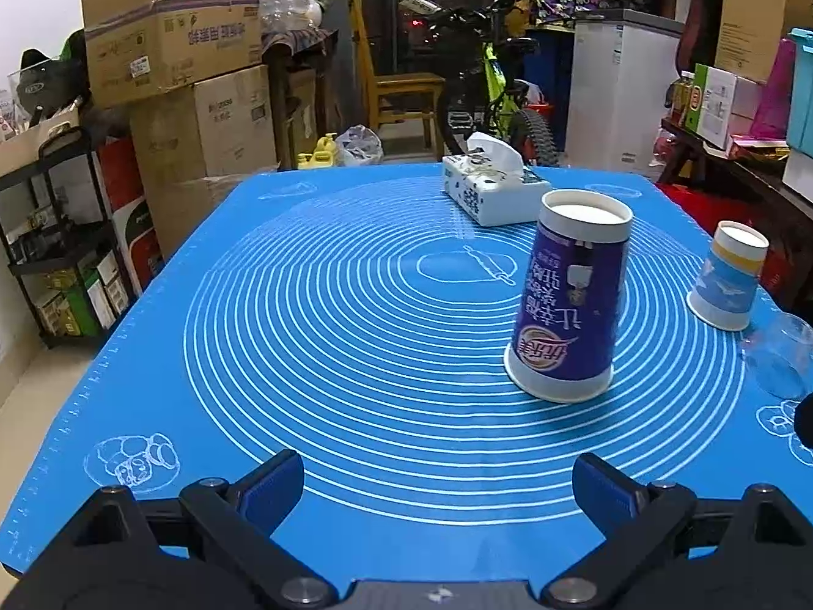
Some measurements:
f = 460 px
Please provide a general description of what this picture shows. A black gripper is positioned over a blue mat printed with white concentric circles, on which paper cups and a tissue box stand, with cardboard boxes, a wooden chair and a bicycle in the cluttered room behind.
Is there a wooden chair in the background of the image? Yes, a wooden chair is visible in the background.
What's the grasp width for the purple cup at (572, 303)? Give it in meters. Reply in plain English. Just about 0.061 m.
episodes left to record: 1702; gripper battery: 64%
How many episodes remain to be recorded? 1702 episodes
